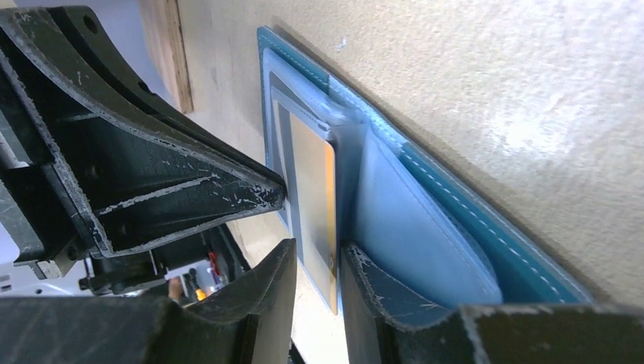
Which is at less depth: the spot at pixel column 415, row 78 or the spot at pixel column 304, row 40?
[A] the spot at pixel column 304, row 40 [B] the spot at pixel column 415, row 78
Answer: B
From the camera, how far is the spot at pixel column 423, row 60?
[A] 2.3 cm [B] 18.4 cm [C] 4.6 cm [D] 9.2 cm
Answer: D
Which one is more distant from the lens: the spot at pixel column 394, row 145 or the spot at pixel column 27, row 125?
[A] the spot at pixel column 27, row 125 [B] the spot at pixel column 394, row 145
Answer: A
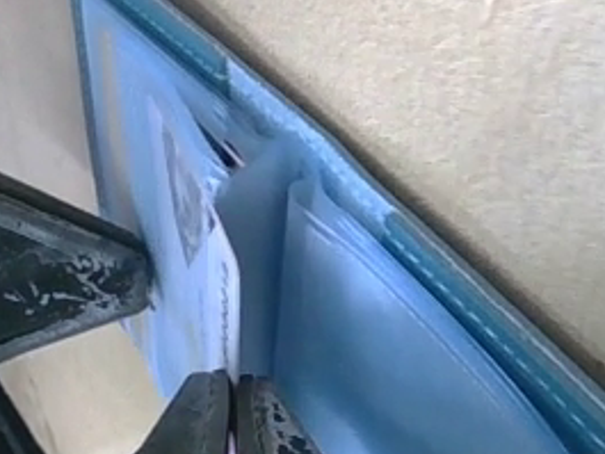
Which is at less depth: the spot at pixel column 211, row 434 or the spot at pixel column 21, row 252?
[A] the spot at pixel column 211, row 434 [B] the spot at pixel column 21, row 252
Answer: A
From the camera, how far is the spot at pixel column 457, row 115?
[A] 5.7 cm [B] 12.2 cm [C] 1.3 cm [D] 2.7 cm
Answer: B
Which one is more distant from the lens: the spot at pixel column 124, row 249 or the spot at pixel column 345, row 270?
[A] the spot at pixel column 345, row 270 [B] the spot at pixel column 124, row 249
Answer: B
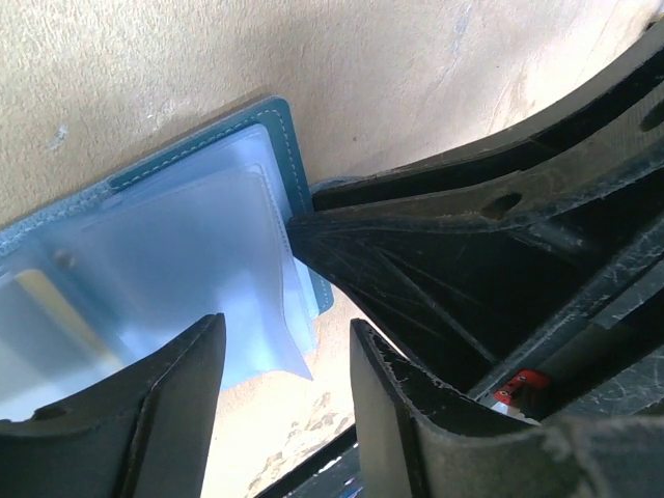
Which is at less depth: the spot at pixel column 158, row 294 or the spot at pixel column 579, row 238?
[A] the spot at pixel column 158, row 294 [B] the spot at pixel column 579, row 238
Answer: B
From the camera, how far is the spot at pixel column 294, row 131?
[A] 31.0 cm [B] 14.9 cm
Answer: B
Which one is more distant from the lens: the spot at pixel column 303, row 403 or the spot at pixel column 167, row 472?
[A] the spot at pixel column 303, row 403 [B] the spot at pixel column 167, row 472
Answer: A
